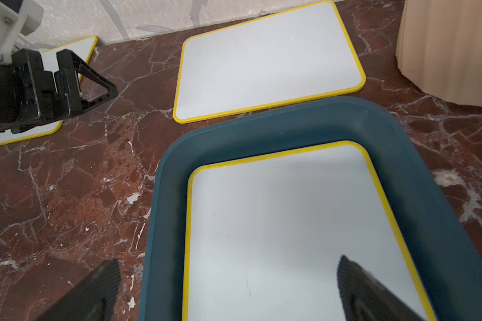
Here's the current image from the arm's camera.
The sideways correction needed to align the end effector with the whiteboard at (277, 234) is 2.0 in to the right.
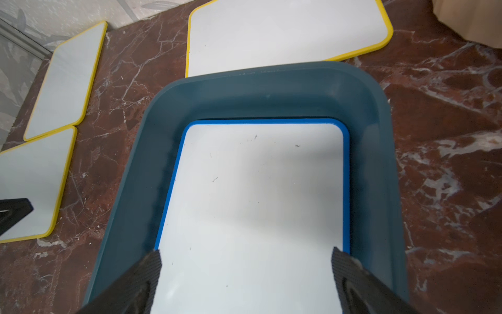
The sideways correction needed to align the end effector with the storage box at (130, 168) is 5.2 in to the left.
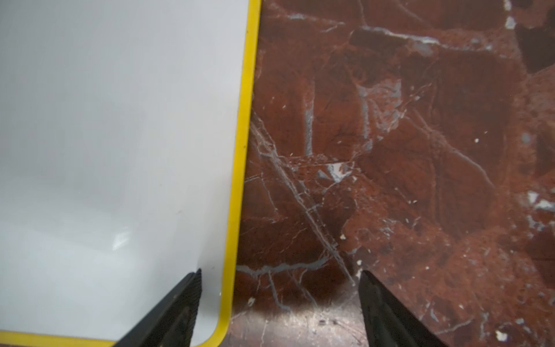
The sideways correction needed to align the end effector with the yellow-rimmed whiteboard at (120, 135) is 3.1 in to the left.
